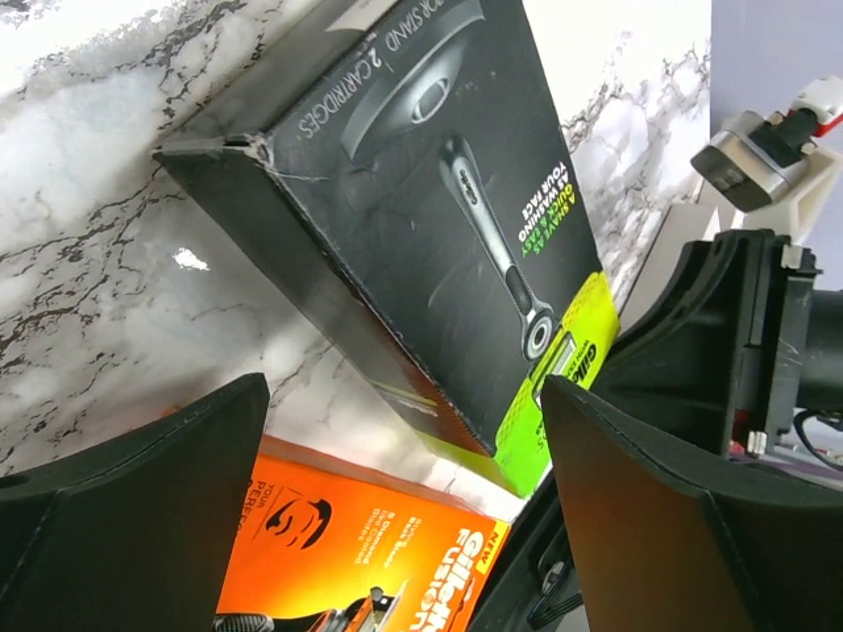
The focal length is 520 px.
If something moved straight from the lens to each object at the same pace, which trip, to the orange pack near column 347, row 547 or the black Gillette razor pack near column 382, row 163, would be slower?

The orange pack.

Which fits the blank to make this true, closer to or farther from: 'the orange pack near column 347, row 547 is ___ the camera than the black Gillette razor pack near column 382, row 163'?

Farther from.

